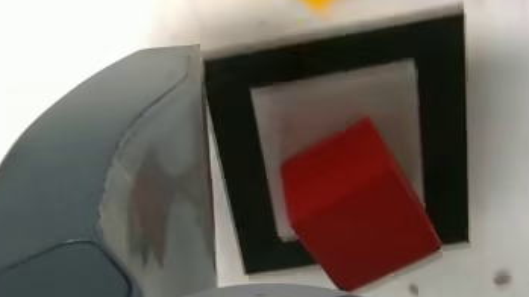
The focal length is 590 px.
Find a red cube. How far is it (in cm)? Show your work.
Location: (356, 212)
Endpoints: (319, 144), (387, 273)
Size in the image = sqrt((387 - 319)^2 + (273 - 144)^2) = 146 px
Real size ≈ 5.3 cm
Depth = focal length * real size / size in the image = 590 * 5.3 / 146 = 21.4 cm
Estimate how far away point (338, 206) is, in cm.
20.3
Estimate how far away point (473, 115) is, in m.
0.23
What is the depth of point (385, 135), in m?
0.23
